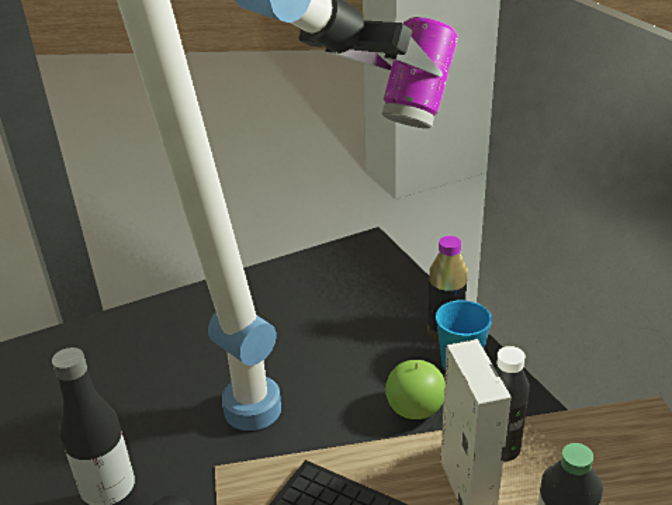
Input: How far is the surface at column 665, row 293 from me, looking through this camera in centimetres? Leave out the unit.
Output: 115.4
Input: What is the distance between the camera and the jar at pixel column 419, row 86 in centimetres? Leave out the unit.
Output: 100.7
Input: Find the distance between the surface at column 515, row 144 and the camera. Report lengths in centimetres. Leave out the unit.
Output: 139.0
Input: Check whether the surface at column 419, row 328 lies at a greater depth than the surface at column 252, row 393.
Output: yes
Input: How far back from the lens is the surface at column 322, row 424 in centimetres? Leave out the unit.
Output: 104.3
